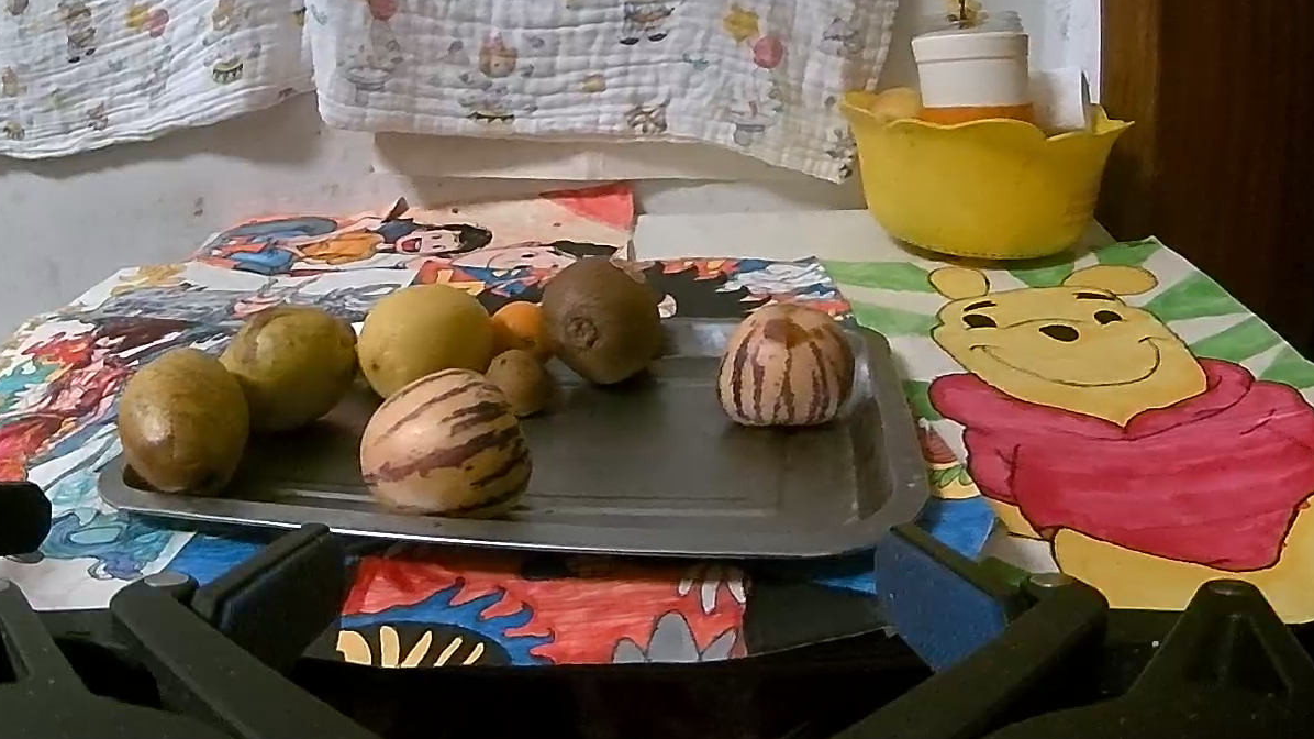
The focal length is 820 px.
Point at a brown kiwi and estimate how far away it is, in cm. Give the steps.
Location: (601, 320)
Endpoints: (580, 258), (627, 380)
Apparent size = √((627 − 580)² + (380 − 258)²) = 131 px
Physical size ≈ 5.8 cm
Distance from the camera = focal length × physical size / apparent size = 820 × 5.8 / 131 = 36.3 cm
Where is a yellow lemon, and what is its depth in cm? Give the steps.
Location: (425, 341)
Endpoints: (358, 353), (491, 317)
Apparent size = √((491 − 358)² + (353 − 317)²) = 138 px
Physical size ≈ 5.9 cm
Distance from the camera = focal length × physical size / apparent size = 820 × 5.9 / 138 = 35.1 cm
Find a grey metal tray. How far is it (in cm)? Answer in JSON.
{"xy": [710, 489], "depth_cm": 27.7}
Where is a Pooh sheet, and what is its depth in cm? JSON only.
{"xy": [1149, 433], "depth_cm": 29.3}
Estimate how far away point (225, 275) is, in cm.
56.4
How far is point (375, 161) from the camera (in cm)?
67.0
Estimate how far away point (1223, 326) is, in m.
0.373
